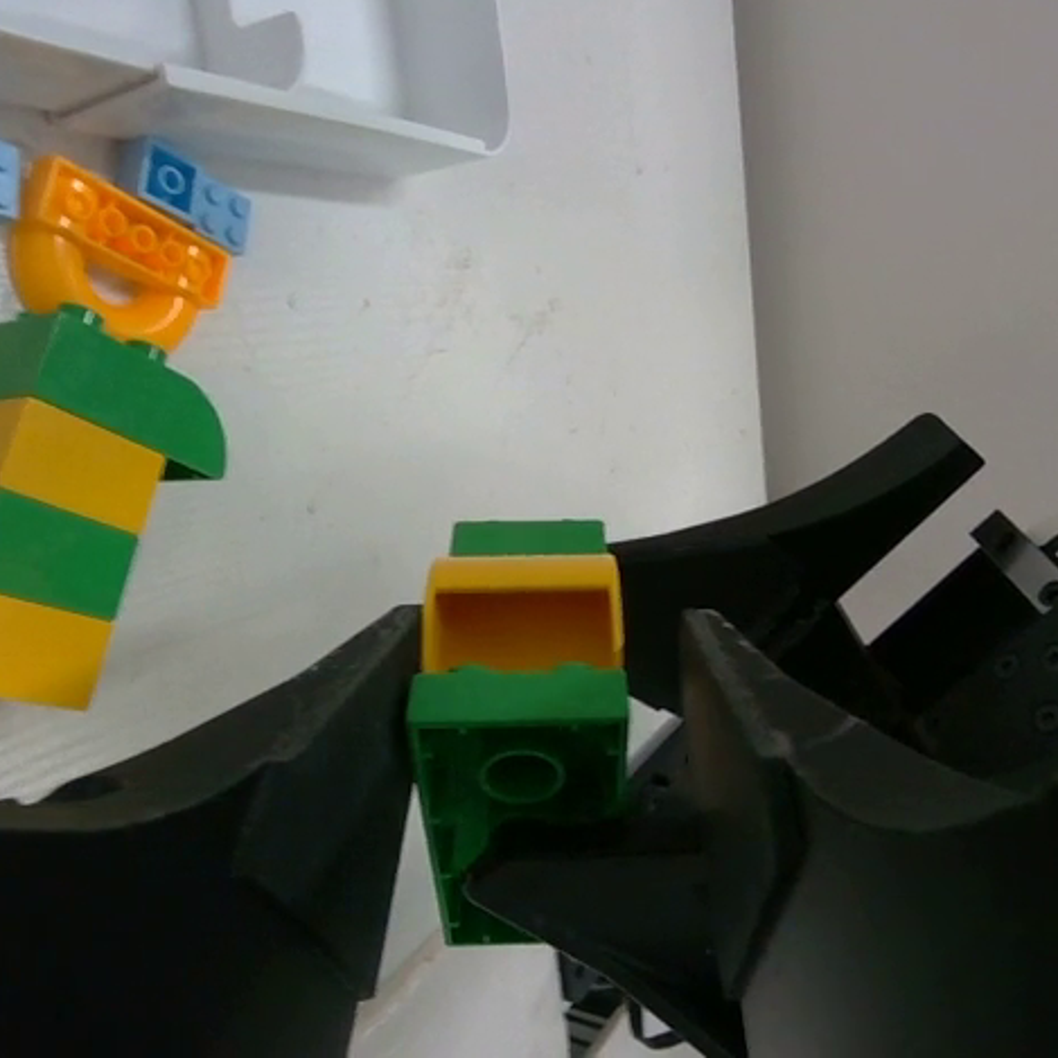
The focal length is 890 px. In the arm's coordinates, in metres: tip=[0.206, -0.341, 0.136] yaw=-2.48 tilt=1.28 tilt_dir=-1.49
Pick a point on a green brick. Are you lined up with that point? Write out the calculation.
Green brick: pixel (510, 743)
Spot straight below the gripper: (99, 608)
Offset right in the picture ≈ -0.021 m (measured in the arm's xy plane; from this camera angle, the point appears right of the landing spot)
Offset up in the picture ≈ -0.015 m
Picture right, in the arm's axes = (cos(yaw), sin(yaw)) = (cos(-2.48), sin(-2.48)) = (-0.789, -0.614)
Picture up, in the arm's axes = (-sin(yaw), cos(yaw)) = (0.614, -0.789)
Move = offset right × picture right + offset up × picture up = -0.021 × (-0.789, -0.614) + (-0.015) × (0.614, -0.789) = (0.007, 0.025) m
New position = tip + move = (0.206, -0.341) + (0.007, 0.025) = (0.213, -0.316) m
Distance to move = √(0.007² + 0.025²) = 0.026 m
Lined up (within 0.02 m)? 0.026 ≥ 0.02, so no
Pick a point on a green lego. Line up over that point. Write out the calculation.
Green lego: pixel (59, 359)
Spot straight below the gripper: (99, 608)
Offset right in the picture ≈ -0.029 m
Offset up in the picture ≈ 0.053 m
Picture right, in the arm's axes = (cos(yaw), sin(yaw)) = (cos(-2.48), sin(-2.48)) = (-0.789, -0.614)
Picture up, in the arm's axes = (-sin(yaw), cos(yaw)) = (0.614, -0.789)
Move = offset right × picture right + offset up × picture up = -0.029 × (-0.789, -0.614) + 0.053 × (0.614, -0.789) = (0.055, -0.024) m
New position = tip + move = (0.206, -0.341) + (0.055, -0.024) = (0.261, -0.365) m
Distance to move = √(0.055² + (-0.024)²) = 0.060 m
Already lined up (within 0.02 m)? 0.060 ≥ 0.02, so no
